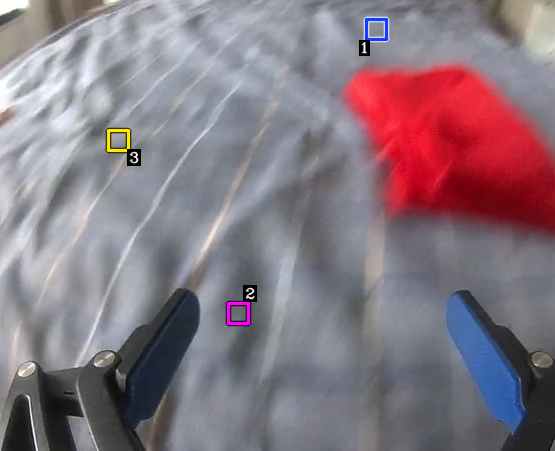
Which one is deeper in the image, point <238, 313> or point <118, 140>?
My answer is point <118, 140>.
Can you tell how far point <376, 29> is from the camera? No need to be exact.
The depth is 539 millimetres.
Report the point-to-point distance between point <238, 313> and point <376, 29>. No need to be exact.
Roughly 635 millimetres.
